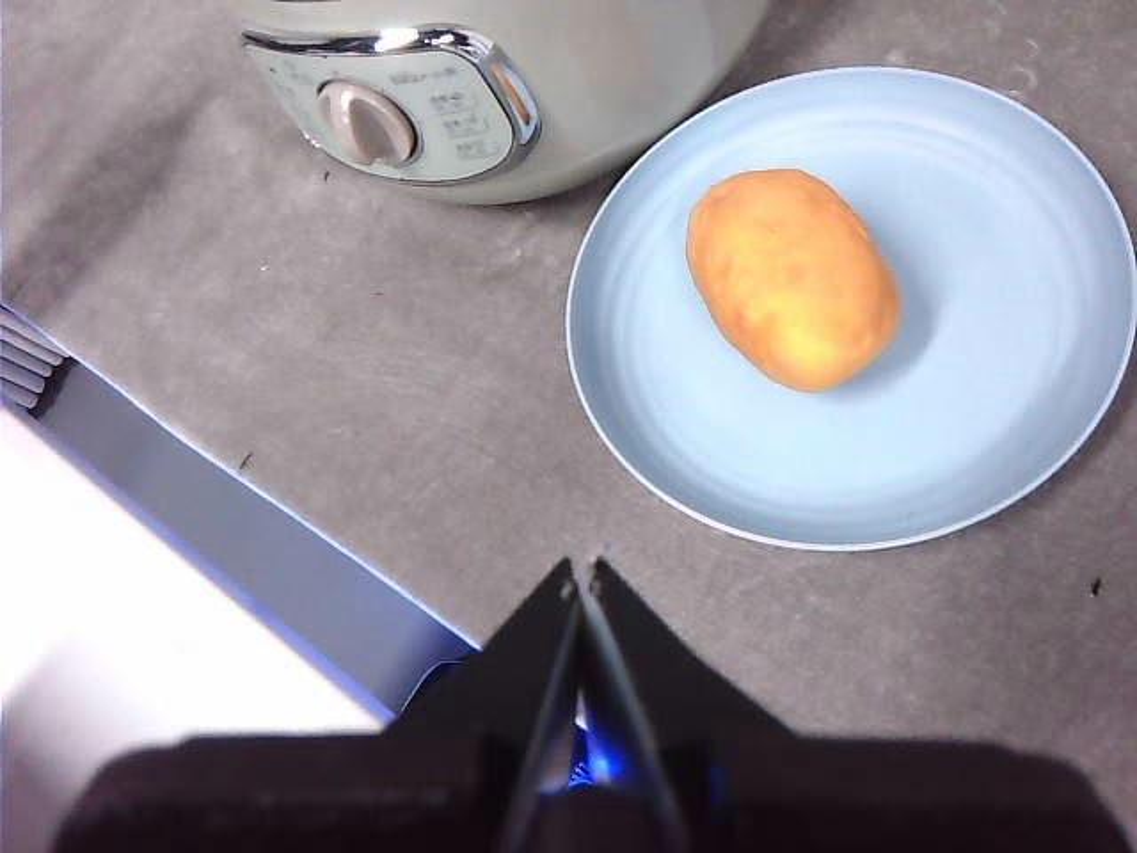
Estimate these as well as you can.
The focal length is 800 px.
Scanning the picture right to left like Arabic text, which would you reach first, the sage-green steamer or the orange-brown potato?
The orange-brown potato.
Starting at the sage-green steamer and applying the offset to the orange-brown potato twice, on which side of the orange-brown potato do you land, right or left?
Right.
If this photo were cropped to just its left half, would most of the light-blue plate at (995, 409) survive the crop?
No.
Is a left pan the correct fix for the light-blue plate at (995, 409) being off-centre?
No.
